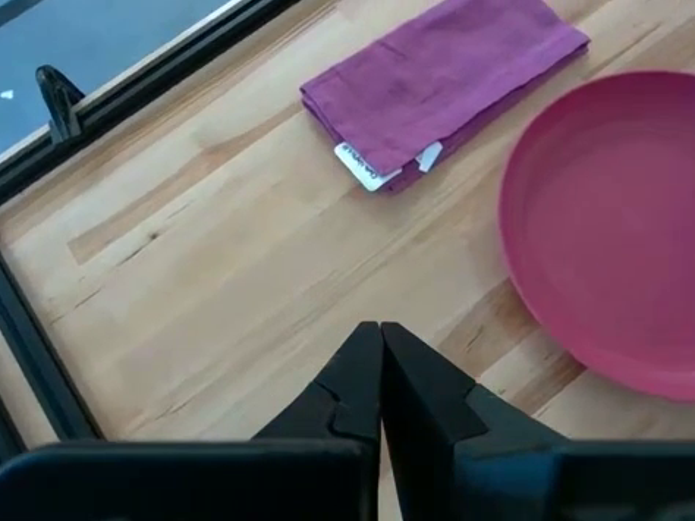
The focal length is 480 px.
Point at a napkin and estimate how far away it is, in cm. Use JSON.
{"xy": [409, 97], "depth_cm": 40.8}
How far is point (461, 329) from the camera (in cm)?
36.9
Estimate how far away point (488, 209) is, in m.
0.391
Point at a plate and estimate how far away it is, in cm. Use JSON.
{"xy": [654, 194], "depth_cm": 37.5}
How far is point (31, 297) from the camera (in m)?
0.403
